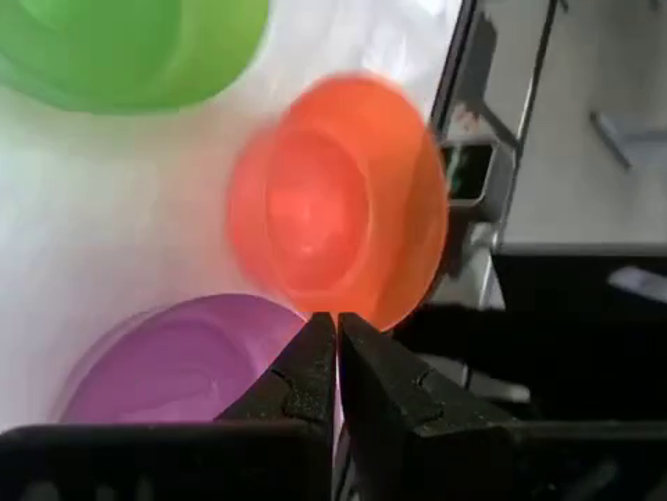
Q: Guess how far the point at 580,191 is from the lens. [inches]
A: The camera is separated from the point at 580,191 by 112in.
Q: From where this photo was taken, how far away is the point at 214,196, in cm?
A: The point at 214,196 appears at a camera distance of 21cm.
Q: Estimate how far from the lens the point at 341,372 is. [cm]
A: The depth of the point at 341,372 is 9cm.
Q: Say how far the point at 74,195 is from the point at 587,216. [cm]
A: As the crow flies, the point at 74,195 to the point at 587,216 is 323cm.
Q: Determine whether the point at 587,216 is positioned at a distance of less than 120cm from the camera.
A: nope
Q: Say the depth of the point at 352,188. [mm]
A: The estimated depth of the point at 352,188 from the camera is 260mm.
